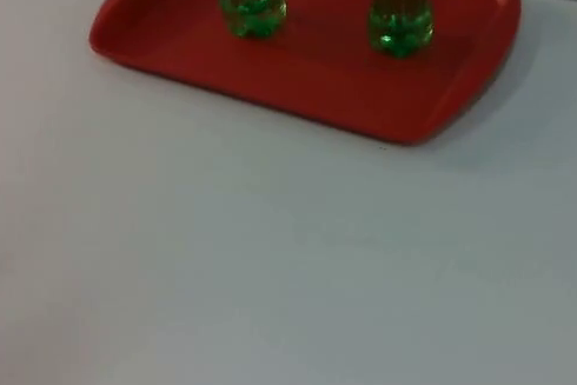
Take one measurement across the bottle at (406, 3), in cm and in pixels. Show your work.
Physical size ≈ 5.0 cm
Endpoints: (372, 3), (429, 3)
Size in pixels = 429 − 372 = 57 px
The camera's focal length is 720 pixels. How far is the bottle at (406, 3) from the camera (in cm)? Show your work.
Depth = focal length × physical size ÷ size in pixels = 720 × 5.0 ÷ 57 = 63.2 cm
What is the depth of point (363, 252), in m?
0.512
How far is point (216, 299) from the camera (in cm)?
48.9
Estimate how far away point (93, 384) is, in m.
0.449
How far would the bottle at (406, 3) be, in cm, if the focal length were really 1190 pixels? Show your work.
Depth = focal length × physical size ÷ size in pixels = 1190 × 5.0 ÷ 57 = 104.4 cm
